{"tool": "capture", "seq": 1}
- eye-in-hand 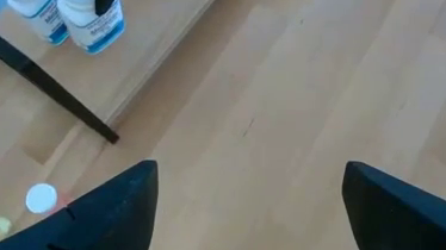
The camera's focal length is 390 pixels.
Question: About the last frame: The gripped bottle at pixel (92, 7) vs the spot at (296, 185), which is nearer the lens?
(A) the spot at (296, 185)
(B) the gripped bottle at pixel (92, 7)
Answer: B

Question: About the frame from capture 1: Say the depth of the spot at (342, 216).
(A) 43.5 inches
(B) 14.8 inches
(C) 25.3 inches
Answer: B

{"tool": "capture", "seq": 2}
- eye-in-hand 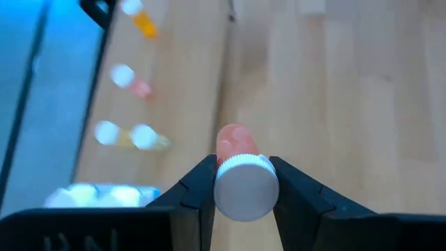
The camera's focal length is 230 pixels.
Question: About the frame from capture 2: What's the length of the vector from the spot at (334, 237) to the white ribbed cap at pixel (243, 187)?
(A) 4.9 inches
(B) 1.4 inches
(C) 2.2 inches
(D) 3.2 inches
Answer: B

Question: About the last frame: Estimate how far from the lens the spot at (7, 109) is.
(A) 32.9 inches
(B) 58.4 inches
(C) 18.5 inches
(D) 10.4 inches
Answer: B

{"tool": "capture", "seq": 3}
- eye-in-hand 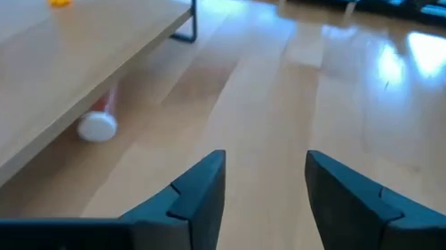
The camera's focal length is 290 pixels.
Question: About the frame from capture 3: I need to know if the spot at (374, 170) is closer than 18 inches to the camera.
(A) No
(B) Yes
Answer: B

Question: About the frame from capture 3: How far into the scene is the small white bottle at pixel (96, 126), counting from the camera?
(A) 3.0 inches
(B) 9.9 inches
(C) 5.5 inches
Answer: B

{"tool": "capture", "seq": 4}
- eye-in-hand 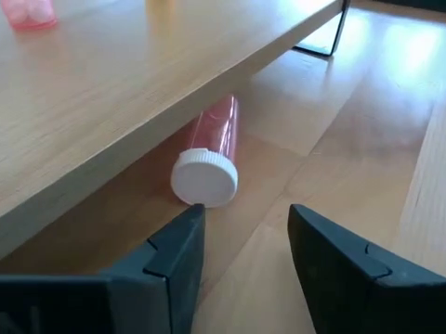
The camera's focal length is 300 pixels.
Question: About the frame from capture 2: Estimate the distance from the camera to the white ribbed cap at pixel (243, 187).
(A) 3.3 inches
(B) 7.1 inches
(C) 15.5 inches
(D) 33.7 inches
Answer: A

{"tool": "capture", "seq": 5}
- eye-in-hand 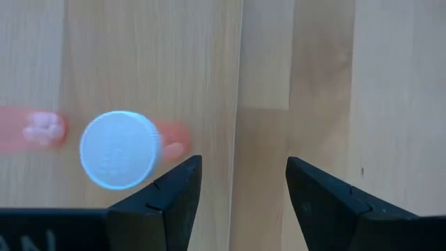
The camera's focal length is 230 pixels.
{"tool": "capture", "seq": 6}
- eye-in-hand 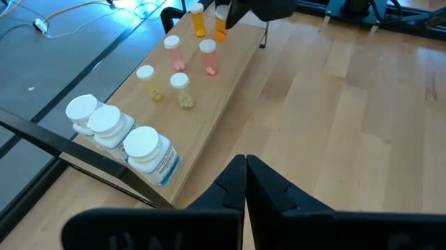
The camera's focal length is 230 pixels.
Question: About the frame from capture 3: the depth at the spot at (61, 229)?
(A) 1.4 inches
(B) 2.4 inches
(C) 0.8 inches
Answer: A

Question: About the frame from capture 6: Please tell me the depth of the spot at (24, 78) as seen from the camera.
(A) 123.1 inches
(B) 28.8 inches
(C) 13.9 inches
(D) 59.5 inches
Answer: D

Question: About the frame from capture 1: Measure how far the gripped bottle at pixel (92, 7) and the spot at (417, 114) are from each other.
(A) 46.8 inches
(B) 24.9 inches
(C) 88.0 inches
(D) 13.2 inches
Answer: D

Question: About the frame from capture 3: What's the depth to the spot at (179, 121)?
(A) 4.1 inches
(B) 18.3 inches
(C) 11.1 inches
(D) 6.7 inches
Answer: C

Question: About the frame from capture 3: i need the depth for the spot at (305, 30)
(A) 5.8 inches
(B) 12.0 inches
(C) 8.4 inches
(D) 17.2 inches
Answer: D

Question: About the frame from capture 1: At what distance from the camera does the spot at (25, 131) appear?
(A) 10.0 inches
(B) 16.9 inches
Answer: B

